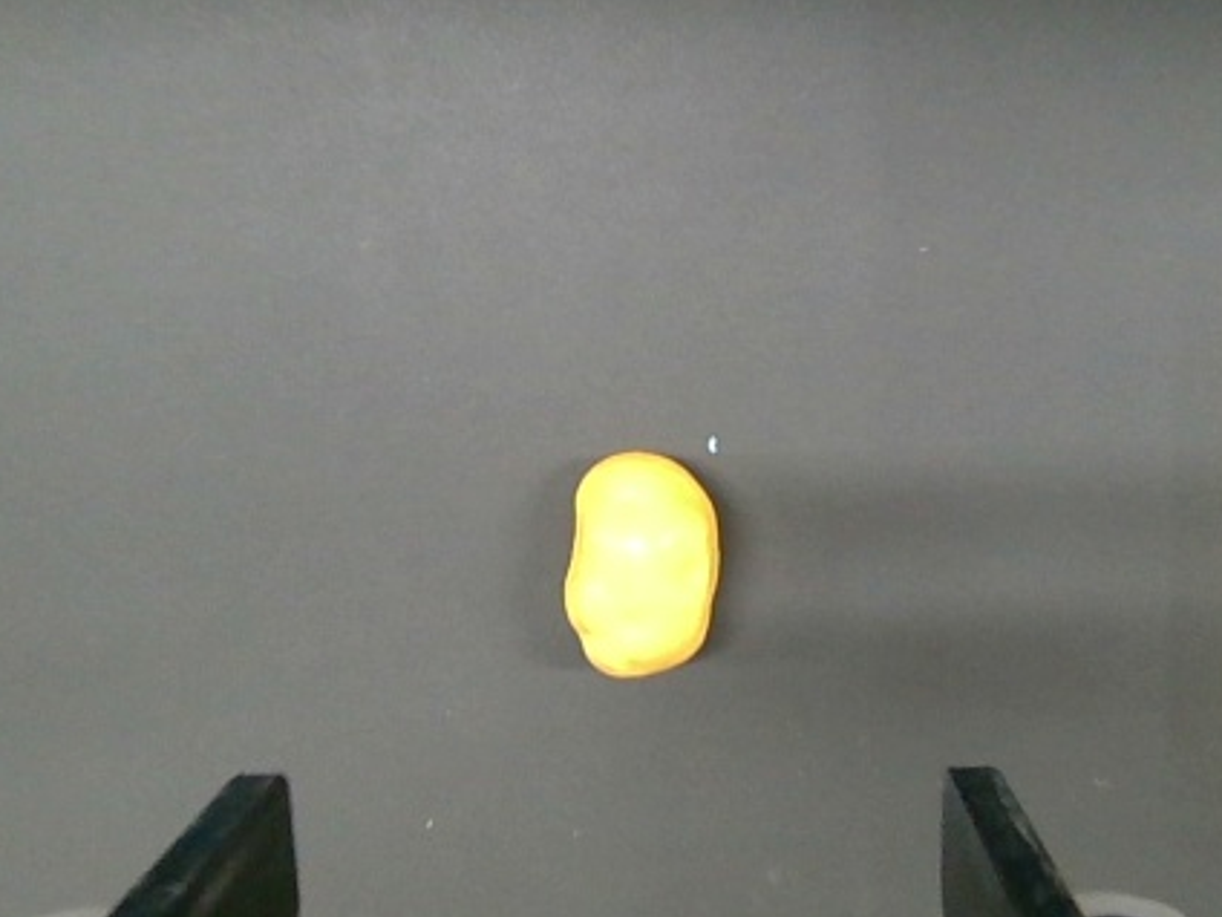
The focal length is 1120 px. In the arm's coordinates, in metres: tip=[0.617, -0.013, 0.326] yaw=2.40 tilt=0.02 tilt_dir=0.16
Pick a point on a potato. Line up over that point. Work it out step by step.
Potato: pixel (644, 563)
Going straight down, the gripper lands at: (677, 500)
Error right in the picture ≈ -0.013 m
Error up in the picture ≈ -0.024 m
Picture right, in the arm's axes = (cos(yaw), sin(yaw)) = (cos(2.40), sin(2.40)) = (-0.737, 0.675)
Picture up, in the arm's axes = (-sin(yaw), cos(yaw)) = (-0.675, -0.737)
Move = error right × picture right + error up × picture up = -0.013 × (-0.737, 0.675) + (-0.024) × (-0.675, -0.737) = (0.026, 0.009) m
New position = tip + move = (0.617, -0.013) + (0.026, 0.009) = (0.643, -0.004) m
Distance to move = √(0.026² + 0.009²) = 0.028 m
Lined up to begin with (within 0.02 m)? 0.028 ≥ 0.02, so no
